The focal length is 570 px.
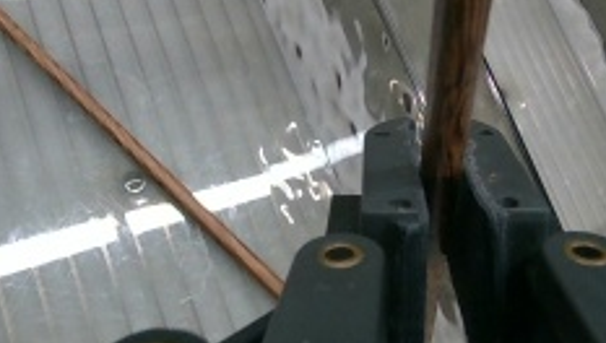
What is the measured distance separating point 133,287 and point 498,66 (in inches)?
8.18

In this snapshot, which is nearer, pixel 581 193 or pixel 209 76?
pixel 209 76

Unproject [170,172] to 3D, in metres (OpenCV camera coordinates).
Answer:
(-0.048, 0.000, 0.216)

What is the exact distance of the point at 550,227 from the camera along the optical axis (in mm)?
75

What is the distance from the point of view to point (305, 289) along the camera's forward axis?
2.63 inches

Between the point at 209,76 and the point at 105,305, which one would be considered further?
the point at 209,76

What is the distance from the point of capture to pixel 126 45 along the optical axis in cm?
22.7

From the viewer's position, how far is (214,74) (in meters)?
0.236

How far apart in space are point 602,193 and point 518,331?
24.8cm

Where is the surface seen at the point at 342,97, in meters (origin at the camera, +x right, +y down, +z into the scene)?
(0.015, -0.028, 0.214)

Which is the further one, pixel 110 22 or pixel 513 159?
pixel 110 22

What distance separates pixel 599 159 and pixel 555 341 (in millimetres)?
264

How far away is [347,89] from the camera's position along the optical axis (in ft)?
0.686

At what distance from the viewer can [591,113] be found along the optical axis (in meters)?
0.304

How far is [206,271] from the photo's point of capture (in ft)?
0.690

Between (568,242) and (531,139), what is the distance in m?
0.231

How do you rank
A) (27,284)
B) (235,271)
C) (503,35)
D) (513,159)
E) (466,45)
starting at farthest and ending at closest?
(503,35) > (235,271) > (27,284) > (513,159) > (466,45)

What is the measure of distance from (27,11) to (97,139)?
2.20 inches

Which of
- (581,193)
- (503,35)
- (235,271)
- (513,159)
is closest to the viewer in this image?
(513,159)

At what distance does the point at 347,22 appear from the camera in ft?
0.651

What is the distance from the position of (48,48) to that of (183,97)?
1.97 inches

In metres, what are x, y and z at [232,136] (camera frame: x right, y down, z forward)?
(-0.027, -0.014, 0.229)

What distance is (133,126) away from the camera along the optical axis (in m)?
0.218
